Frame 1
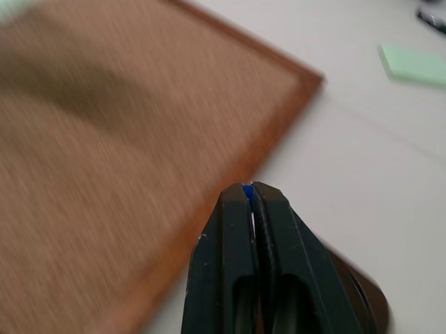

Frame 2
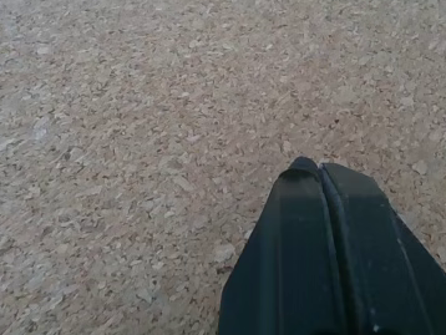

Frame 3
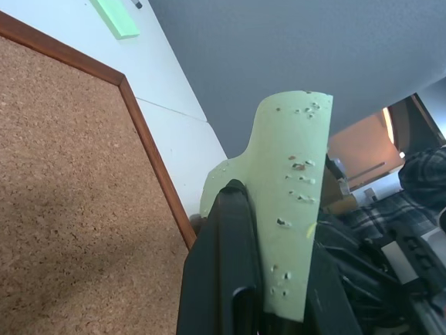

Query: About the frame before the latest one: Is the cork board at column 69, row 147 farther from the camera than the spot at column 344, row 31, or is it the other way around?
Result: The spot at column 344, row 31.
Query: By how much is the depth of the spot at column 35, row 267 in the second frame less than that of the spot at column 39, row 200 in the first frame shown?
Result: 4.5 cm.
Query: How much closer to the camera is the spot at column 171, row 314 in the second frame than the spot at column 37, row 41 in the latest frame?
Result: 9.4 cm.
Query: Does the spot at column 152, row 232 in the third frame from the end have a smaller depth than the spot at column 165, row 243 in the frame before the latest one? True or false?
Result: False.
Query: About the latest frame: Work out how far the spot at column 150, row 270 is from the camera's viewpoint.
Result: ~18.5 cm.
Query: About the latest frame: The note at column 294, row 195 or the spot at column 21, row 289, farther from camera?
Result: The spot at column 21, row 289.
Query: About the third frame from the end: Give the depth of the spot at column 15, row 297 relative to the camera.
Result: ~12.3 cm.
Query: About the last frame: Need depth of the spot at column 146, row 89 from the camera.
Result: ~36.3 cm.
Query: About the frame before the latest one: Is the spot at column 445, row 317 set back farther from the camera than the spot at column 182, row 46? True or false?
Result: False.
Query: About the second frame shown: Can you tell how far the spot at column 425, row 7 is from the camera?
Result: ~14.8 cm.
